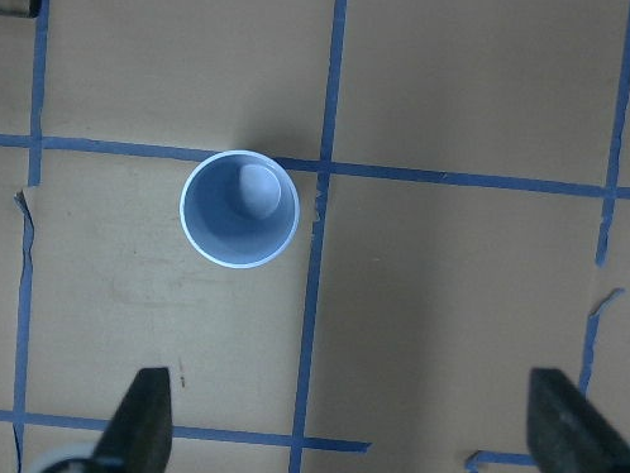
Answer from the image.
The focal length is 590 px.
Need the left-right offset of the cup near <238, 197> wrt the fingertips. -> 0.066 metres left
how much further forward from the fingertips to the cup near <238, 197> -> 0.329 metres
